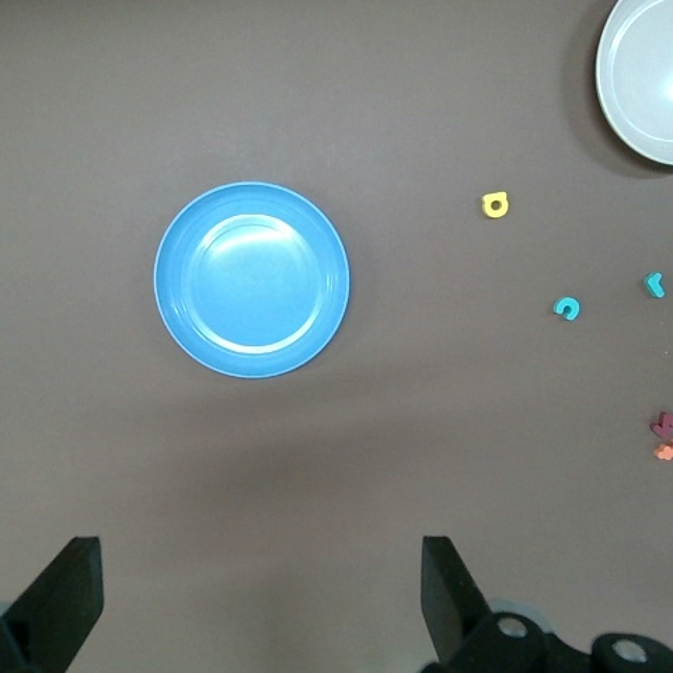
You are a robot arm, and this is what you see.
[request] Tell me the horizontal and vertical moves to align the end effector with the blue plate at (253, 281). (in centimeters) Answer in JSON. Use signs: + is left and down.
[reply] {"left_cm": 3.6, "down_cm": -9.1}
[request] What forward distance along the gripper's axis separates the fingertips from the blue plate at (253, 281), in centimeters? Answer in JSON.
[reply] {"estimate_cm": 40.9}
